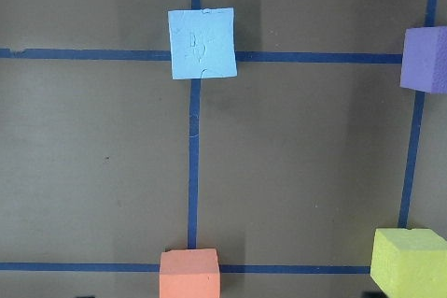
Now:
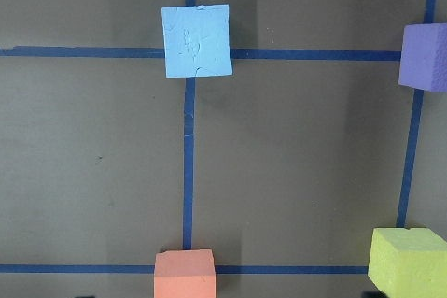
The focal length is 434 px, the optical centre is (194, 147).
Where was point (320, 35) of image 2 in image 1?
[323, 38]
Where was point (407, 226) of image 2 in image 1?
[408, 226]
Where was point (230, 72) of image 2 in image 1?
[234, 74]
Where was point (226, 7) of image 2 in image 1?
[231, 10]
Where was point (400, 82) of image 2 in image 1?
[402, 84]
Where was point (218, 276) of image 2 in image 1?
[223, 274]
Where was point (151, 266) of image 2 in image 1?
[157, 265]
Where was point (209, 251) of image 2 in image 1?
[214, 250]
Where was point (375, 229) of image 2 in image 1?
[377, 229]
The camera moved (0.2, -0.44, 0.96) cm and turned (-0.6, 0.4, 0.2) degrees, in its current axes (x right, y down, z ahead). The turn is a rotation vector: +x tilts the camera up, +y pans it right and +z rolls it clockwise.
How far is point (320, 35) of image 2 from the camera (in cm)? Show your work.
Match in image 1: (323, 38)
Lens distortion: small
With the camera's turn undone = (323, 38) rotated by (0.6, -0.4, -0.2) degrees = (320, 33)
Disparity in y = 33 − 35 = -2 px, too small to triangulate
Depth ≈ 43.5 cm
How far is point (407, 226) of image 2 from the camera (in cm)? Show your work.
Match in image 1: (408, 226)
Lens distortion: small
With the camera's turn undone = (408, 226) rotated by (0.6, -0.4, -0.2) degrees = (404, 220)
Disparity in y = 220 − 226 = -6 px, too small to triangulate
Depth ≈ 48.3 cm
